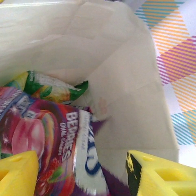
Question: camera image wise should i go up or down to be aiming at the bag located at (73, 37)
Reply in plain English.
Answer: Up, in its own frame.

Question: Looking down the gripper's axis, how far ahead of the tips is the green-yellow packet located at (49, 86)? Reply in plain English.
Answer: Estimated 138 millimetres.

Question: what sideways move puts the gripper in line with the green-yellow packet located at (49, 86)? Reply in plain English.
Answer: 44 millimetres left, roughly.

